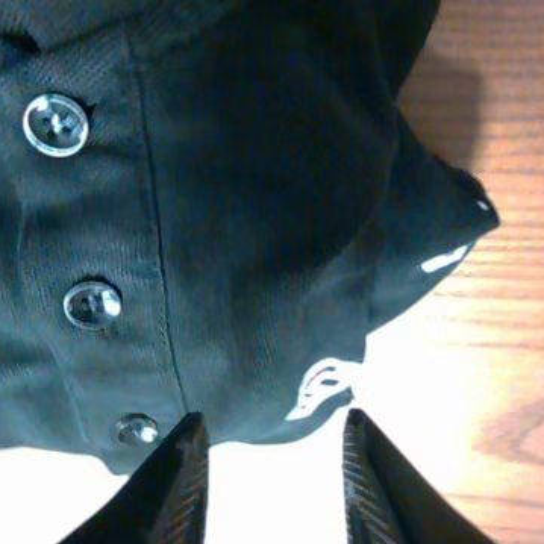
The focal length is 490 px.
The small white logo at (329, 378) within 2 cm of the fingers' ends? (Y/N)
N.
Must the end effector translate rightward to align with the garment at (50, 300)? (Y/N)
N.
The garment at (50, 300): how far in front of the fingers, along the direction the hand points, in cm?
1.7
